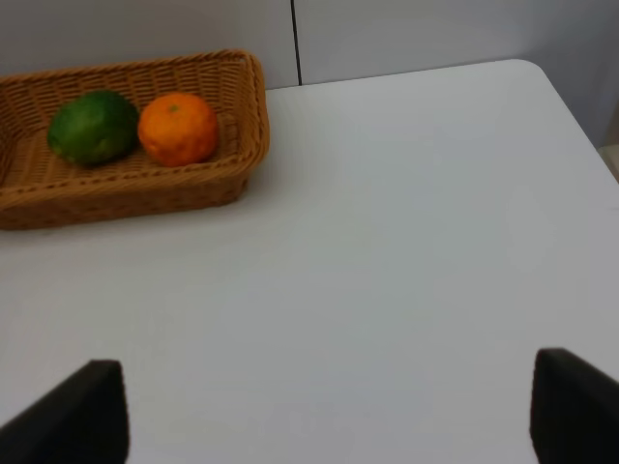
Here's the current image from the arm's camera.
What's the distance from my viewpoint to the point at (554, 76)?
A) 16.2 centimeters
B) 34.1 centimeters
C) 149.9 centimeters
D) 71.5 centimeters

D

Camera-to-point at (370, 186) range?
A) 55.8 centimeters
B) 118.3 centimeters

A

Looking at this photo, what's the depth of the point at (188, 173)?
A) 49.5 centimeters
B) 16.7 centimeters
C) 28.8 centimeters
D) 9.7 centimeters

A

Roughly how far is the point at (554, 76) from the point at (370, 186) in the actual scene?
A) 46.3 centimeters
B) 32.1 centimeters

B

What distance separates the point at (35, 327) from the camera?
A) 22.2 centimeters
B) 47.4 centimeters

B

